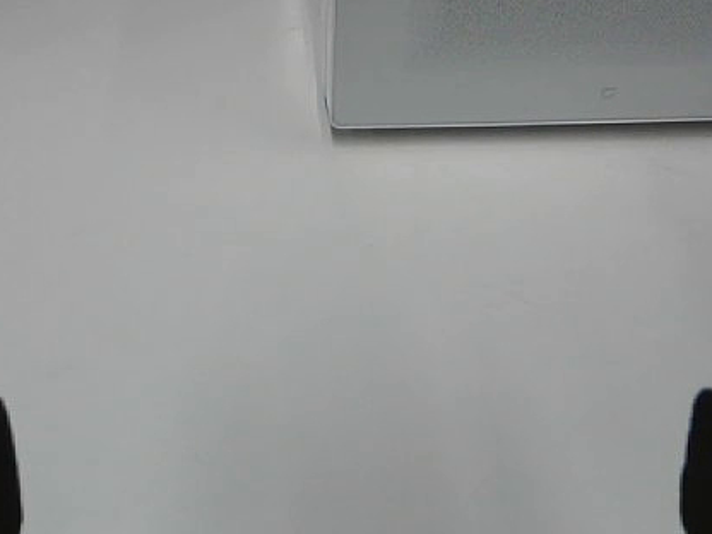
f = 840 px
The depth of the surface at column 245, row 14 minus the depth of the surface at column 437, row 264 comes out to 0.152 m.
From where the picture was taken, the surface at column 67, row 194 is about 0.490 m away.
The distance from the camera to the surface at column 312, row 319 is 0.434 m.
The direct distance between the surface at column 243, row 449 and the surface at column 19, row 194 works out to 0.217 m.
In camera coordinates, the surface at column 243, row 449 has a depth of 0.387 m.
The surface at column 19, row 194 sits 0.490 m from the camera.
The range from the camera to the surface at column 493, row 17 is 0.454 m.
The segment joining the surface at column 312, row 319 and the surface at column 245, row 14 has a length of 0.279 m.
